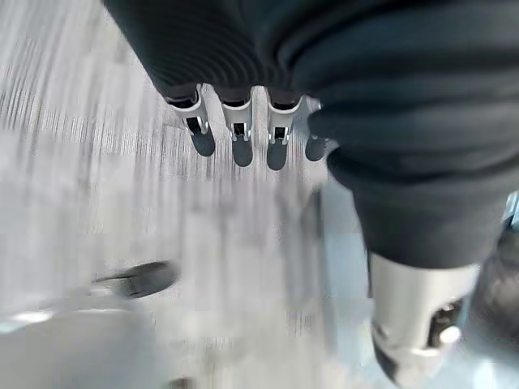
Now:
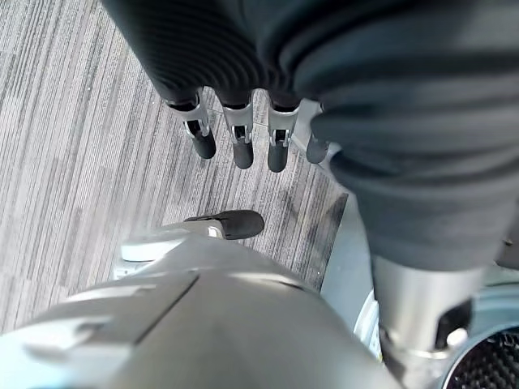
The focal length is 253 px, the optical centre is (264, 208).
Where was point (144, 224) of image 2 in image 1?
[168, 237]
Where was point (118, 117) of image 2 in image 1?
[122, 146]
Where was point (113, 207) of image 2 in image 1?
[134, 228]
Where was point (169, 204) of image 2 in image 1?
[187, 214]
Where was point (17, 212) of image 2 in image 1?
[28, 258]
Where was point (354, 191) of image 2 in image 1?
on the gripper
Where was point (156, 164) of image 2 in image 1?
[166, 182]
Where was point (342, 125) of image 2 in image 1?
on the gripper
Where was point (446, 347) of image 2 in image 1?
on the gripper
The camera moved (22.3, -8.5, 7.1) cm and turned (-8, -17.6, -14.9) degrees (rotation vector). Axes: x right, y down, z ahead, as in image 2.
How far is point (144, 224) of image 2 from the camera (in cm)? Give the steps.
In image 1: (168, 237)
Lens distortion: small
Without the rotation = (168, 237) rotated by (8, 17.6, 14.9) degrees = (250, 187)
Parallax in x = 250 - 144 = 106 px
Pixels from centre = 250 - 264 = -14 px
Depth = (focal length * move right - pixels from centre * move ahead) / parallax = (253 * 22.3 - (-14) * 7.1) / 106 = (5641.9 - (-99.4)) / 106 = 5741.3 / 106 = 54.2 cm
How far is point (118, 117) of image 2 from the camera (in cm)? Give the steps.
In image 1: (122, 146)
Lens distortion: small
Without the rotation = (122, 146) rotated by (8, 17.6, 14.9) degrees = (230, 92)
Parallax in x = 230 - 118 = 112 px
Pixels from centre = 230 - 264 = -34 px
Depth = (focal length * move right - pixels from centre * move ahead) / parallax = (253 * 22.3 - (-34) * 7.1) / 112 = (5641.9 - (-241.4)) / 112 = 5883.3 / 112 = 52.5 cm
